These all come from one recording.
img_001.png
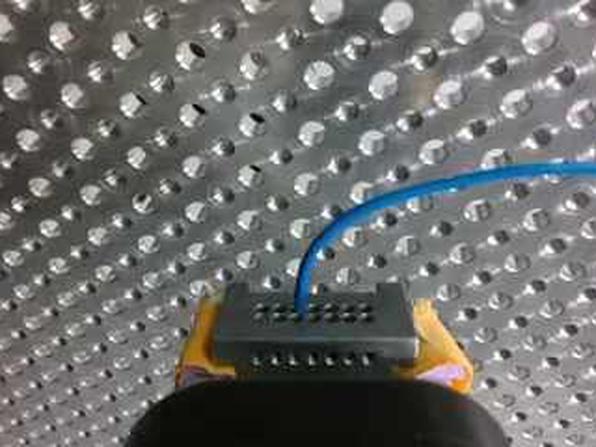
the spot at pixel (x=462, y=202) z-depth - 19.4 cm
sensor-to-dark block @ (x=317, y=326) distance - 11.2 cm
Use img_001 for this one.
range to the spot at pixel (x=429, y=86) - 17.2 cm
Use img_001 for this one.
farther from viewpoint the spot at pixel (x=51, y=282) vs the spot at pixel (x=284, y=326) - The spot at pixel (x=51, y=282)
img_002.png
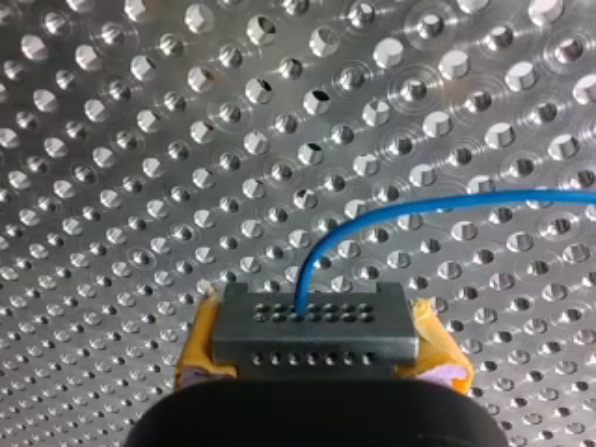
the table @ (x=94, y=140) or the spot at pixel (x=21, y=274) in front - The table @ (x=94, y=140)
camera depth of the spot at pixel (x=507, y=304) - 22.4 cm
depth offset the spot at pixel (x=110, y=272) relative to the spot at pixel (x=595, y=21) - 10.5 cm
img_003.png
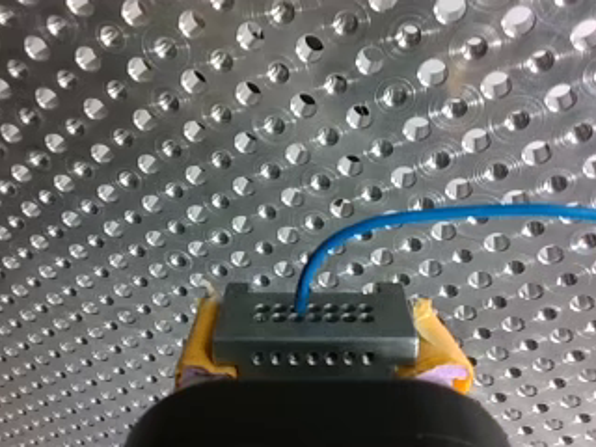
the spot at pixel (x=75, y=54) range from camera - 20.6 cm
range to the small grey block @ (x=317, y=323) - 11.4 cm
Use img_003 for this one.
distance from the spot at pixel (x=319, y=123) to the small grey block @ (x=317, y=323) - 10.3 cm
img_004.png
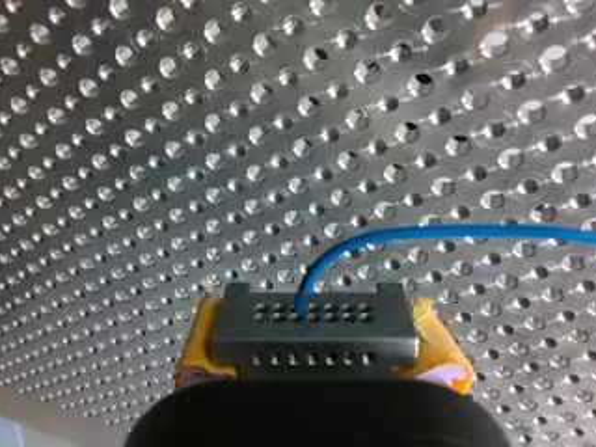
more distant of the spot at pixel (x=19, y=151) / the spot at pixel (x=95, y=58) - The spot at pixel (x=19, y=151)
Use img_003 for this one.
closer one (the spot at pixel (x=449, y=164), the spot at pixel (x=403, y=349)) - The spot at pixel (x=403, y=349)
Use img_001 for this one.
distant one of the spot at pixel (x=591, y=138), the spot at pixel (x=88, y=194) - The spot at pixel (x=88, y=194)
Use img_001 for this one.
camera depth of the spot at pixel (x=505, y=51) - 16.2 cm
